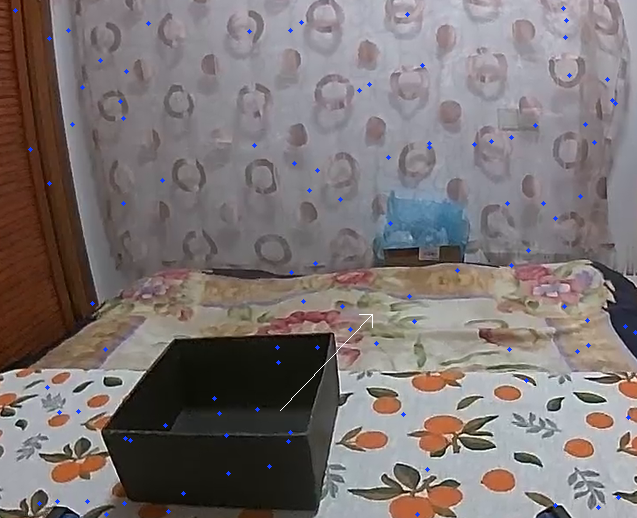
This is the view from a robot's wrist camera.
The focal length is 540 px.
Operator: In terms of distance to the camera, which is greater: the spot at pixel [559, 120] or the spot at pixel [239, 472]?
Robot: The spot at pixel [559, 120], I'd say.
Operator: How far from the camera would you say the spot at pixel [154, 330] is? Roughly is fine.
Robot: Looks like 1.3 metres.
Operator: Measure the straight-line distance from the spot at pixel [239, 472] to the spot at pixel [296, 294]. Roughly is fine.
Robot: Somewhere around 1.2 metres.
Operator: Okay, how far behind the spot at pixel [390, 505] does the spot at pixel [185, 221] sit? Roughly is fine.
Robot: That's about 2.1 metres.
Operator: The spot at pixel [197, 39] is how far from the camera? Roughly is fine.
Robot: Looks like 2.1 metres.
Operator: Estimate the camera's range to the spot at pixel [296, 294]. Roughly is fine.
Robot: It's 1.5 metres away.
